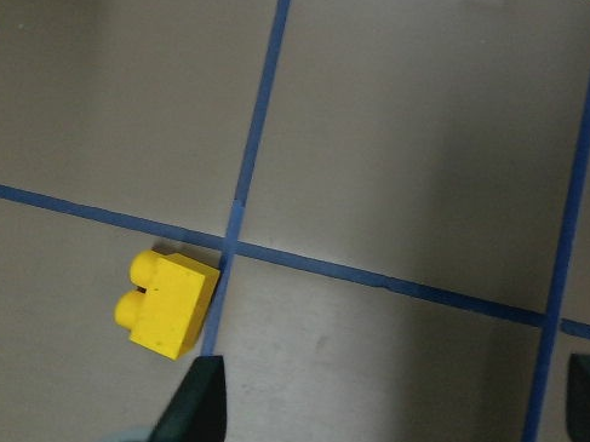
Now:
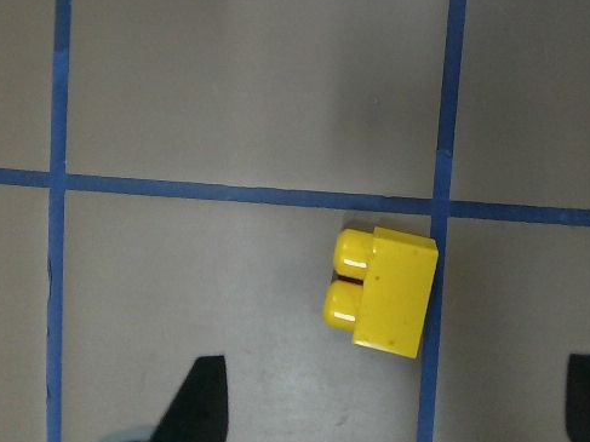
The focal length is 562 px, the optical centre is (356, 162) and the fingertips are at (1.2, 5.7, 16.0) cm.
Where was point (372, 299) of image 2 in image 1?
[149, 306]
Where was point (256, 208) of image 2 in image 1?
[87, 223]
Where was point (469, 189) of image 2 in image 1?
[254, 235]
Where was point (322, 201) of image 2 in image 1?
[139, 226]
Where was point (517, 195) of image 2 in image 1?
[291, 246]
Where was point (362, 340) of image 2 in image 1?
[136, 339]
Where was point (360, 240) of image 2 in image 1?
[150, 258]
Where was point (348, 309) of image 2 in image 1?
[131, 312]
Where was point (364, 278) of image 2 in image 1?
[147, 288]
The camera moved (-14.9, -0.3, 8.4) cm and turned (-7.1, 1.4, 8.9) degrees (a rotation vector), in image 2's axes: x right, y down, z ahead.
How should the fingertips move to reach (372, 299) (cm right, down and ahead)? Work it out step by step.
In image 1: (149, 306)
Lens distortion: small
With the camera's turn undone = (149, 306) rotated by (7.1, -1.4, -8.9) degrees = (158, 265)
Shift in x = 158 - 372 = -214 px
Pixels from centre = 158 - 356 = -198 px
Depth = (focal length * move right - pixels from centre * move ahead) / shift = (562 * (-14.9) - (-198) * 8.4) / (-214) = (-8373.8 - (-1663.2)) / (-214) = -6710.6 / (-214) = 31.4 cm
Right of the camera = (x - centre x) * depth / focal length = (372 - 356) * 31.4 / 562 = 0.9 cm
Down from the camera = (y - centre y) * depth / focal length = (299 - 162) * 31.4 / 562 = 7.7 cm
From the fingertips = (right, down, depth) - fingertips = (0.9, 7.7, 31.4) - (1.2, 5.7, 16.0) = (-0.3, 2.0, 15.4) cm
Between the fingers? no
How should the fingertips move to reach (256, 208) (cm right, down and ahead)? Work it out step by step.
In image 1: (87, 223)
Lens distortion: small
With the camera's turn undone = (87, 223) rotated by (7.1, -1.4, -8.9) degrees = (80, 196)
Shift in x = 80 - 256 = -176 px
Pixels from centre = 80 - 356 = -276 px
Depth = (focal length * move right - pixels from centre * move ahead) / shift = (562 * (-14.9) - (-276) * 8.4) / (-176) = (-8373.8 - (-2318.4)) / (-176) = -6055.4 / (-176) = 34.4 cm
Right of the camera = (x - centre x) * depth / focal length = (256 - 356) * 34.4 / 562 = -6.1 cm
Down from the camera = (y - centre y) * depth / focal length = (208 - 162) * 34.4 / 562 = 2.8 cm
From the fingertips = (right, down, depth) - fingertips = (-6.1, 2.8, 34.4) - (1.2, 5.7, 16.0) = (-7.3, -2.9, 18.4) cm
Between the fingers? no
